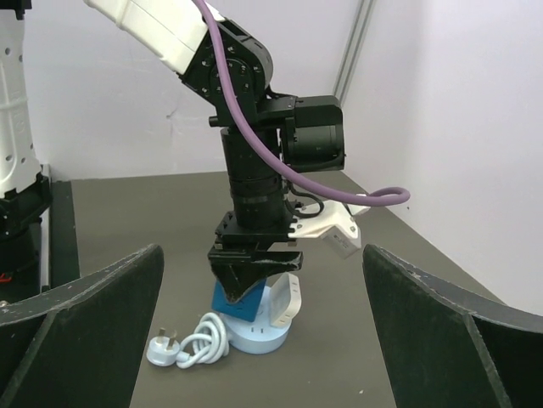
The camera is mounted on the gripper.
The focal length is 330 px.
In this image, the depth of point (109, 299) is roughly 0.10 m.
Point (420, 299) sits 0.10 m from the camera.
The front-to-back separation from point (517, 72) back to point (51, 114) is 0.10 m.
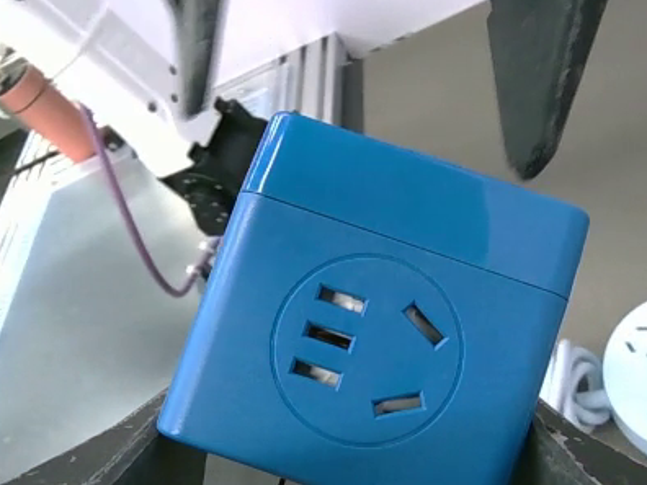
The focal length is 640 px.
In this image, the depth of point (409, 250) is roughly 0.10 m.
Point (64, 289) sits 0.78 m from the camera.
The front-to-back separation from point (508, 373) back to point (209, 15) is 0.03 m.
